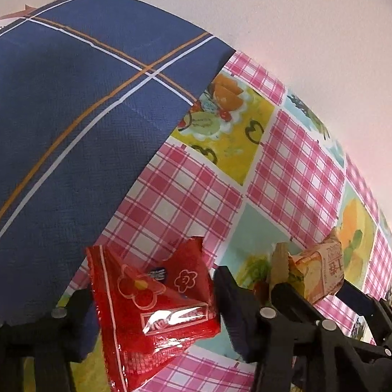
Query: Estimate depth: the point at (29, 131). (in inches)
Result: 4.7
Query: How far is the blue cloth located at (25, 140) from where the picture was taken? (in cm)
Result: 11.7
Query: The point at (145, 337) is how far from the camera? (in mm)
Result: 74
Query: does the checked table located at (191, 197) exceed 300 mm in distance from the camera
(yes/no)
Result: no
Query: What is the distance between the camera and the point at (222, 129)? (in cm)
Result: 18.8
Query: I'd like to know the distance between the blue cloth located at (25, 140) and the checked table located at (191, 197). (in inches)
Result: 5.0
